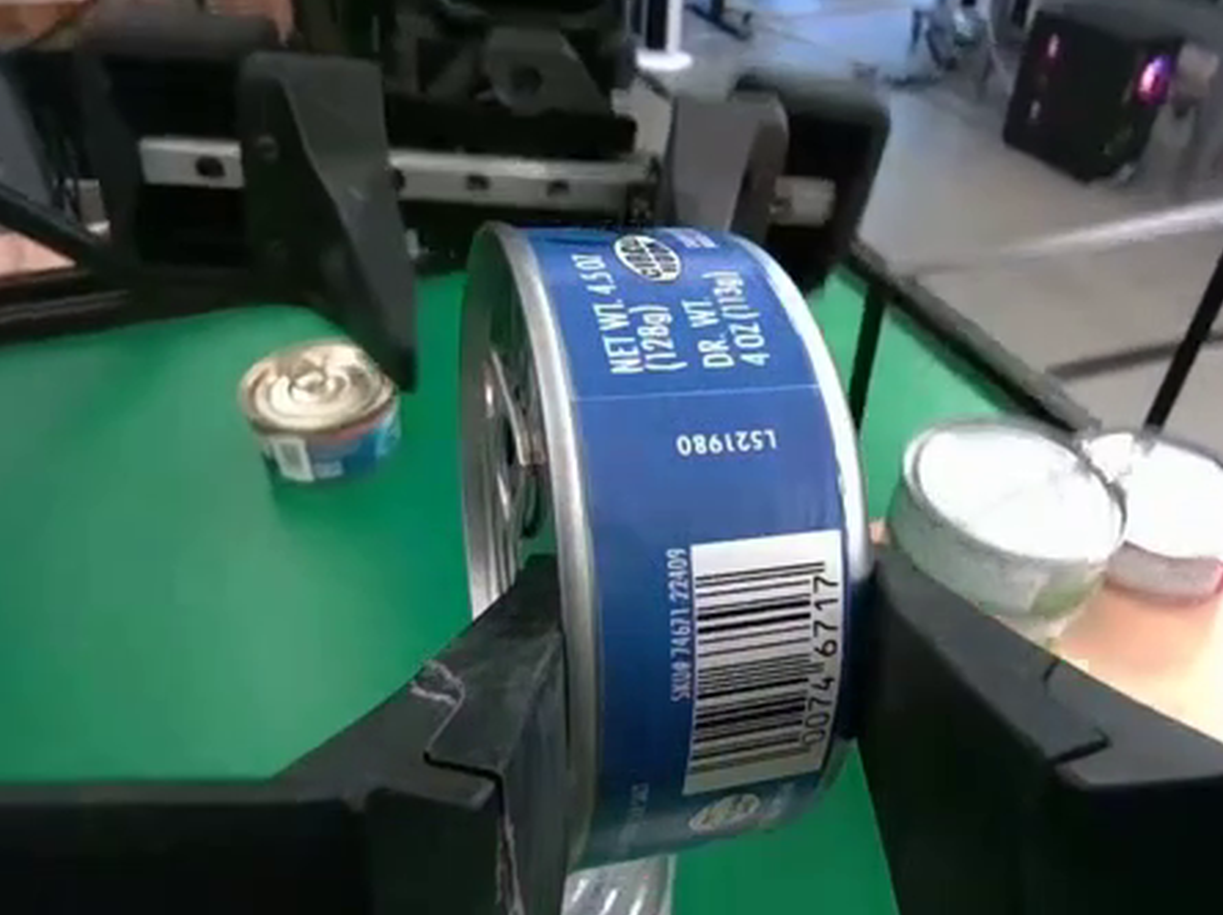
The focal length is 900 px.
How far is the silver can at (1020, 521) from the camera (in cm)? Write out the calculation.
Real size: about 8.3 cm
Edge pixels: (908, 451), (1104, 574)
Apparent size = sqrt((1104 - 908)^2 + (574 - 451)^2) = 231 px
Depth = focal length * real size / apparent size = 900 * 8.3 / 231 = 32.3 cm
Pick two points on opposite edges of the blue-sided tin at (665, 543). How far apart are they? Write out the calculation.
Real size: about 6.9 cm
Edge pixels: (640, 233), (691, 844)
Apparent size = sqrt((691 - 640)^2 + (844 - 233)^2) = 613 px
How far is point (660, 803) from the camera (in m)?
0.091
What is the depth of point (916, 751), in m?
0.082
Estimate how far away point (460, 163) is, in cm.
21.3
